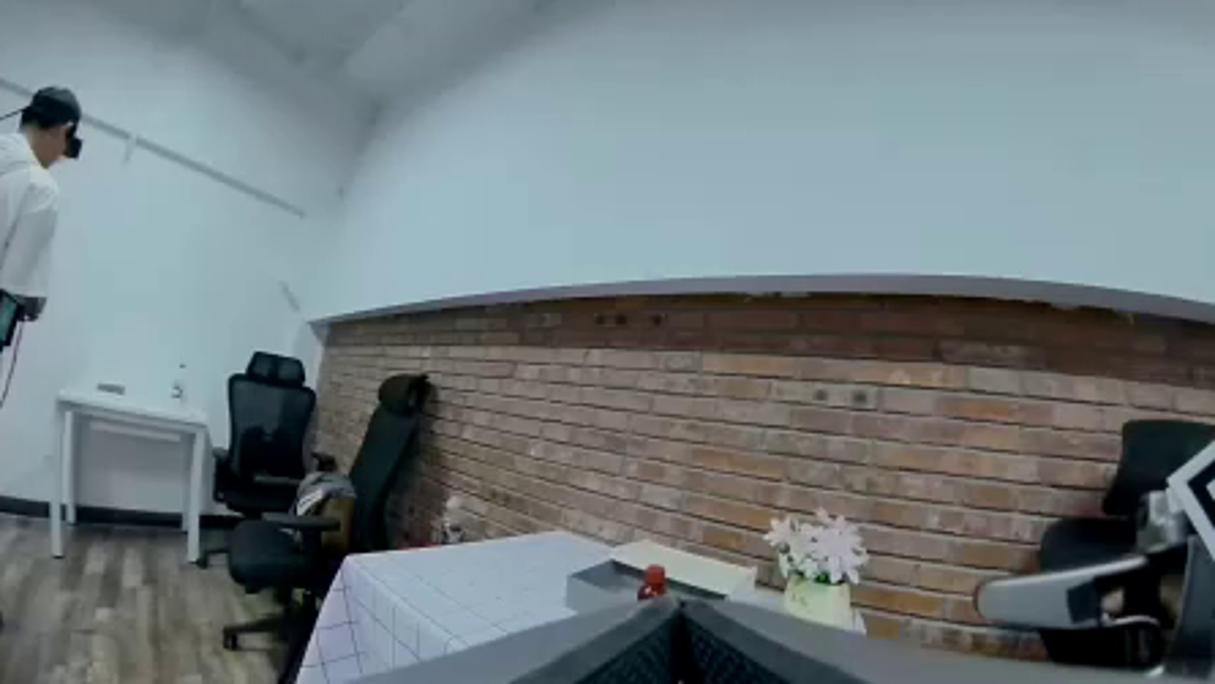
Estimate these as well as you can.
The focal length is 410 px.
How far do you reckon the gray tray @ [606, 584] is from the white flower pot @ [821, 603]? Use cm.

39.6 centimetres.

